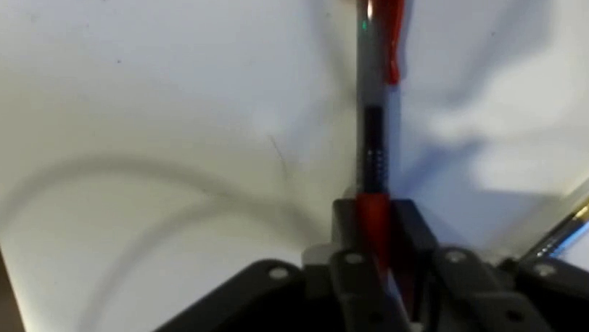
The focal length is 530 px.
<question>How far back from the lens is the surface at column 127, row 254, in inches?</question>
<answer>Roughly 7.1 in.</answer>
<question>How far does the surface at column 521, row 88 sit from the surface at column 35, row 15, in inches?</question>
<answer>Roughly 6.4 in.</answer>
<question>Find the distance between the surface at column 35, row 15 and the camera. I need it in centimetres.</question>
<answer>Roughly 17.5 cm.</answer>
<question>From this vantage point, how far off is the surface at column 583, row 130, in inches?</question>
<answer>Roughly 7.1 in.</answer>
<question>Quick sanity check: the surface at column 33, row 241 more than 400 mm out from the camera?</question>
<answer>No.</answer>
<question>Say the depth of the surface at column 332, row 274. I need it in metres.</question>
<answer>Roughly 0.122 m.</answer>
